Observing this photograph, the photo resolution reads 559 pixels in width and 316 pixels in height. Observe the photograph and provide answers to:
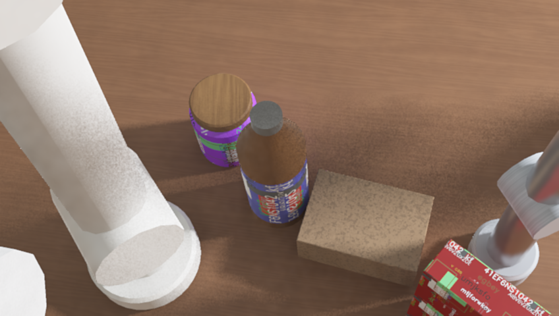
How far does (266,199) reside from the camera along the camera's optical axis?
71.2 cm

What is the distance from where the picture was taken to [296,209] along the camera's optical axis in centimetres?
74.9

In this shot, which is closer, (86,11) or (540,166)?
(540,166)

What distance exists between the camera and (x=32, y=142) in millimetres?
467

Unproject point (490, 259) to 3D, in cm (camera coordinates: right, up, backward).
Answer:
(21.8, -10.6, -71.4)

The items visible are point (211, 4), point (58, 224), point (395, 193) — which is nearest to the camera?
point (395, 193)

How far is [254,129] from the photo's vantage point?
628 millimetres

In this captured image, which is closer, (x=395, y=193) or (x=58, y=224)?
(x=395, y=193)

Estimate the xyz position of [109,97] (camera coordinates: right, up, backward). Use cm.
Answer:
(-21.7, 7.7, -87.7)

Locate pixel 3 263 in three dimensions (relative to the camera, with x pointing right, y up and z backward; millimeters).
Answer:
(-105, -40, -263)

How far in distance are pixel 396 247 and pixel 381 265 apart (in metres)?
0.024

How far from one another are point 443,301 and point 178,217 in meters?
0.307

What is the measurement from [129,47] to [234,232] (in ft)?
0.993

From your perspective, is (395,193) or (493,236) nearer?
(493,236)

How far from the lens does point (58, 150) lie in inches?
18.84

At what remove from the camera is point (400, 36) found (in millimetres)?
892

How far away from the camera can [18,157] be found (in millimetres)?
846

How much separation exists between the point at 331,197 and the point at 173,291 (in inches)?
7.73

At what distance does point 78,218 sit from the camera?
59.2 centimetres

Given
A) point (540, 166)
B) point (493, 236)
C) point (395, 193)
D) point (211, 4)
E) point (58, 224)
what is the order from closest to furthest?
point (540, 166) → point (493, 236) → point (395, 193) → point (58, 224) → point (211, 4)

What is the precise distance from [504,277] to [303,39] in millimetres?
393

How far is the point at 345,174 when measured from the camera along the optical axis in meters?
0.807

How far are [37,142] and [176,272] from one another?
29.8cm
